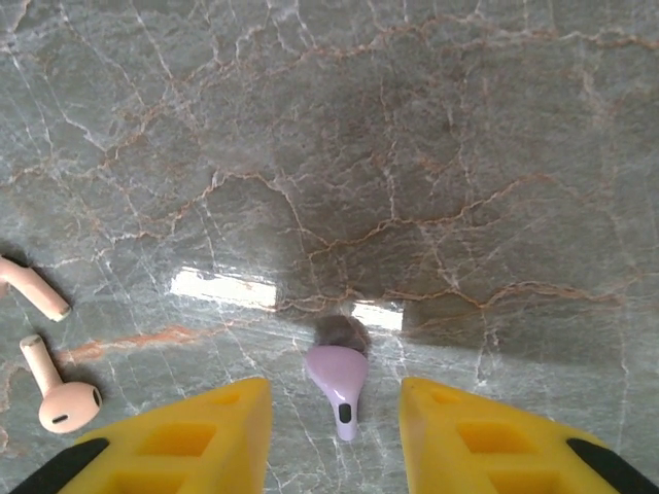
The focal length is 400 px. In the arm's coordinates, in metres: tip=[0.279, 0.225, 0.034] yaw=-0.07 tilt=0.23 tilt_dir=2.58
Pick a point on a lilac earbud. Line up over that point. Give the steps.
Lilac earbud: pixel (337, 369)
Going straight down, the gripper lands at: (341, 373)
Gap right in the picture: about -0.002 m
Gap up in the picture: about 0.000 m
Picture right, in the arm's axes = (cos(yaw), sin(yaw)) = (cos(-0.07), sin(-0.07)) = (0.998, -0.070)
Picture up, in the arm's axes = (-sin(yaw), cos(yaw)) = (0.070, 0.998)
Move = gap right * picture right + gap up * picture up = -0.002 * (0.998, -0.070) + 0.000 * (0.070, 0.998) = (-0.002, 0.000) m
New position = tip + move = (0.279, 0.225) + (-0.002, 0.000) = (0.277, 0.225) m
Distance to move = sqrt((-0.002)^2 + 0.000^2) = 0.002 m
Lined up before the move (within 0.02 m)? 0.002 < 0.02, so yes
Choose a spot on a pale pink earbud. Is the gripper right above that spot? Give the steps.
Pale pink earbud: pixel (69, 406)
Going straight down, the gripper lands at: (341, 373)
Gap right in the picture: about -0.087 m
Gap up in the picture: about -0.026 m
Picture right, in the arm's axes = (cos(yaw), sin(yaw)) = (cos(-0.07), sin(-0.07)) = (0.998, -0.070)
Picture up, in the arm's axes = (-sin(yaw), cos(yaw)) = (0.070, 0.998)
Move = gap right * picture right + gap up * picture up = -0.087 * (0.998, -0.070) + (-0.026) * (0.070, 0.998) = (-0.089, -0.020) m
New position = tip + move = (0.279, 0.225) + (-0.089, -0.020) = (0.190, 0.205) m
Distance to move = sqrt((-0.089)^2 + (-0.020)^2) = 0.091 m
Lined up (within 0.02 m)? 0.091 >= 0.02, so no
